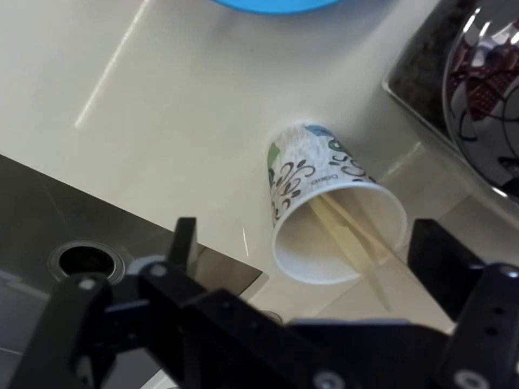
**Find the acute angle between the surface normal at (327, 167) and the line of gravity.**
~83°

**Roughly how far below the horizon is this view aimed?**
~52°

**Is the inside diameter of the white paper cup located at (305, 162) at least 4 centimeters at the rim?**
Yes

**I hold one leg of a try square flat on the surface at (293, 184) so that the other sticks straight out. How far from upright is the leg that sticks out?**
~81°

